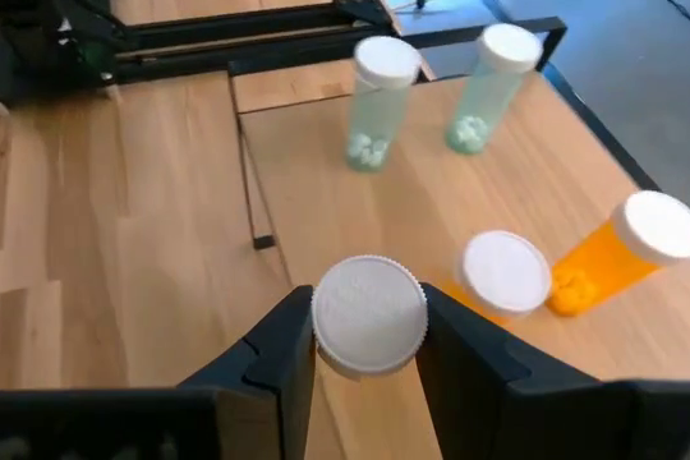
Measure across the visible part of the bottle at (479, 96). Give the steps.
True size ~ 6.6 cm
Edges: (450, 146), (521, 27)
Size in the image = sqrt((521 - 450)**2 + (146 - 27)**2) = 139 px
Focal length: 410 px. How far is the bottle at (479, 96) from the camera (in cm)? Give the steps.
Depth = focal length * true size / size in the image = 410 * 6.6 / 139 = 19.5 cm
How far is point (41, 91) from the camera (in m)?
0.406
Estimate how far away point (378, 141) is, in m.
0.204
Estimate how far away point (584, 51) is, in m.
2.028
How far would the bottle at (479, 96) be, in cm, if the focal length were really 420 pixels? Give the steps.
Depth = focal length * true size / size in the image = 420 * 6.6 / 139 = 19.9 cm
